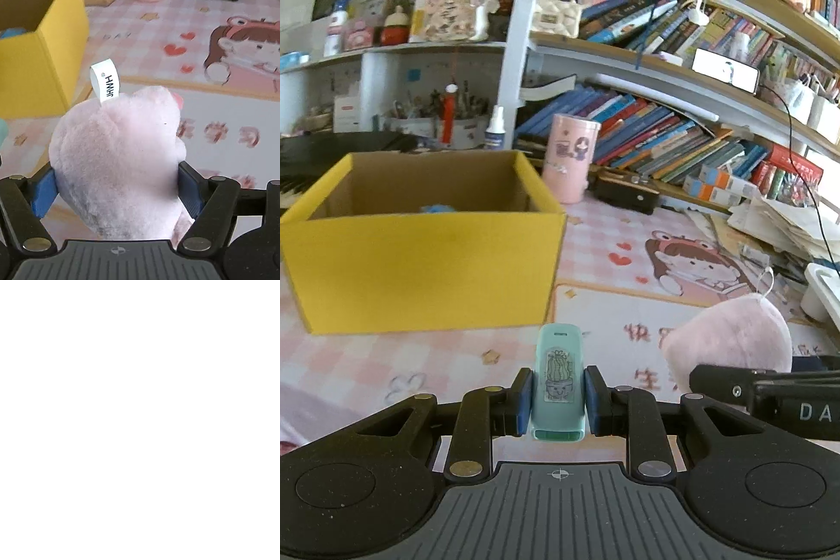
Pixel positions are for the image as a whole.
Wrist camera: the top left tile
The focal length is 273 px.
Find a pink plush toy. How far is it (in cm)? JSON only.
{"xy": [123, 161], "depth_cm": 11.0}
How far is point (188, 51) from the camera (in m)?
0.392
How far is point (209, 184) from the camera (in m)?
0.092
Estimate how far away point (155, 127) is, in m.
0.115
